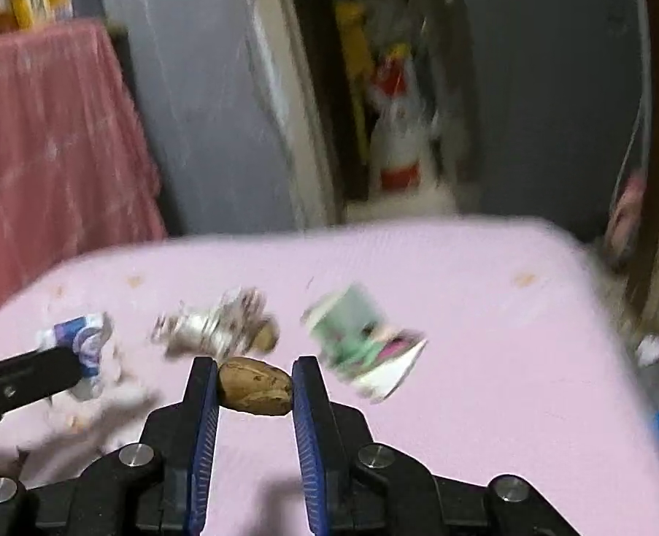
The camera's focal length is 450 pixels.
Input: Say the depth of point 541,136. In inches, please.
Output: ~37.5 inches
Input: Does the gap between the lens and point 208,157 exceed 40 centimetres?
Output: yes
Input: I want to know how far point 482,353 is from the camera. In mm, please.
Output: ~204 millimetres
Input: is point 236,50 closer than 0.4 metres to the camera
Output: no
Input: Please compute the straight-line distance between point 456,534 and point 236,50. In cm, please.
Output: ~66.1 centimetres
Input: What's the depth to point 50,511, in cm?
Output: ~5.9 centimetres
